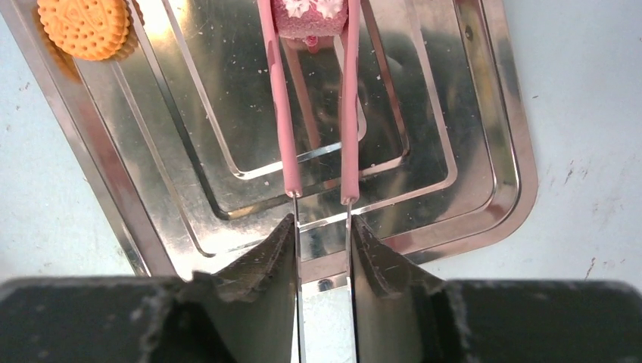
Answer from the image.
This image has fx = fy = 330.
What depth would a depth sensor at the camera report for the spot at pixel (256, 218)?
A) 114 millimeters
B) 758 millimeters
C) 214 millimeters
D) 403 millimeters
C
Checking: how far is the spot at pixel (104, 188) from my camera right now?
A) 38 millimeters
B) 66 millimeters
C) 116 millimeters
D) 204 millimeters
D
Report the point-to-point distance between the spot at pixel (408, 248) and the spot at pixel (440, 203).
A) 35 millimeters
B) 69 millimeters
C) 136 millimeters
A
How much distance separates the camera from the spot at pixel (379, 94)?
A) 192 millimeters
B) 102 millimeters
A
depth of the spot at pixel (596, 200)
A) 202 millimeters
B) 141 millimeters
A
What depth does the camera see the spot at pixel (440, 203) at?
A) 437 millimeters
B) 205 millimeters
B
camera to the spot at pixel (315, 189) distance pls
A) 207 millimeters
B) 115 millimeters
C) 373 millimeters
A
Check: the spot at pixel (408, 248) nearer than 90 millimeters to camera?
A) Yes
B) No
B
